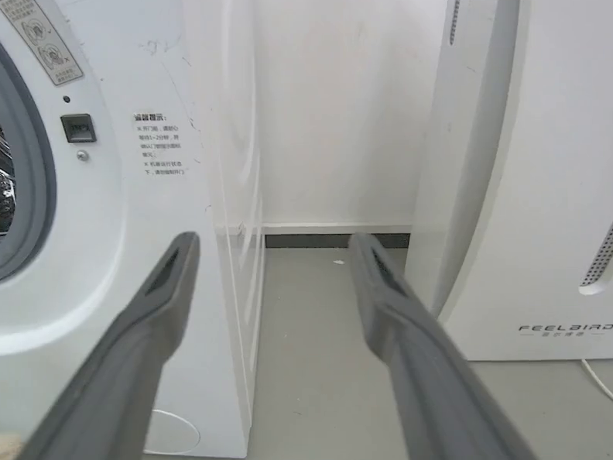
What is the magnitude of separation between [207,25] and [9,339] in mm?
392

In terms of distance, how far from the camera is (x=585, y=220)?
498 millimetres

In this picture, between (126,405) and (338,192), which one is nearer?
(126,405)

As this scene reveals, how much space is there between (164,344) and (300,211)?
32.88 inches

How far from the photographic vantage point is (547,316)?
60.3 cm

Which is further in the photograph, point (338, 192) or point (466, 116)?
point (338, 192)

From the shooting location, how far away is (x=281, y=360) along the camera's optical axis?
68.1 cm

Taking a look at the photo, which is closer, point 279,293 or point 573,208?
point 573,208

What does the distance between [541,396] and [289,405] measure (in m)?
0.40

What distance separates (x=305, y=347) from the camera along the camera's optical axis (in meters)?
0.71

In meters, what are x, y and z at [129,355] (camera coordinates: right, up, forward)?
(-0.034, -0.024, 0.070)

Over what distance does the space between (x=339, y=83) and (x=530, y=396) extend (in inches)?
24.95

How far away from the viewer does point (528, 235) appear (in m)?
0.51

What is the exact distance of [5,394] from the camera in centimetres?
43.0

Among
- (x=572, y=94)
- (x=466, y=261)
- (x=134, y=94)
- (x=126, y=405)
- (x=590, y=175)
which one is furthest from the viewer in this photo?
(x=466, y=261)

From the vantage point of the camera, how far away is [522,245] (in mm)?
518

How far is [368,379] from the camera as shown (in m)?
0.66

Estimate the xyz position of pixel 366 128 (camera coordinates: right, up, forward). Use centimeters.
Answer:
(12.3, 21.0, 80.3)

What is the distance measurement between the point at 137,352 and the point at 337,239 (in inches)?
35.01

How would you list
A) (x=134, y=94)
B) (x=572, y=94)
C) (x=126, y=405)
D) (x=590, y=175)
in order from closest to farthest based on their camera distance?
(x=126, y=405), (x=134, y=94), (x=572, y=94), (x=590, y=175)

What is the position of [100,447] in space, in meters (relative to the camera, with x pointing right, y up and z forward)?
(-0.032, -0.034, 0.056)

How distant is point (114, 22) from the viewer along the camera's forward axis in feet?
0.72

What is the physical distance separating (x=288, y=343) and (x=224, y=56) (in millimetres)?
519
